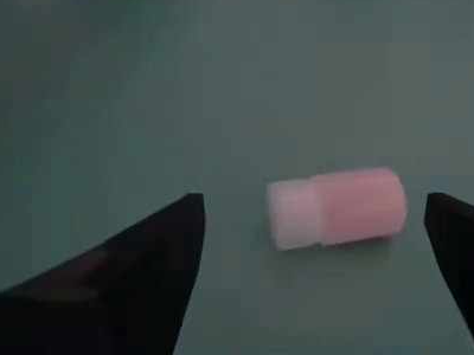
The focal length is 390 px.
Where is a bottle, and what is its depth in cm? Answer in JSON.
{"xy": [340, 207], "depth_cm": 17.5}
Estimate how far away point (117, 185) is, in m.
0.20
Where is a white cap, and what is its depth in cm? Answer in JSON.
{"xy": [295, 208], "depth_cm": 17.2}
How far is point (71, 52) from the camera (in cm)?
27.0
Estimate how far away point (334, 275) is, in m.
0.18
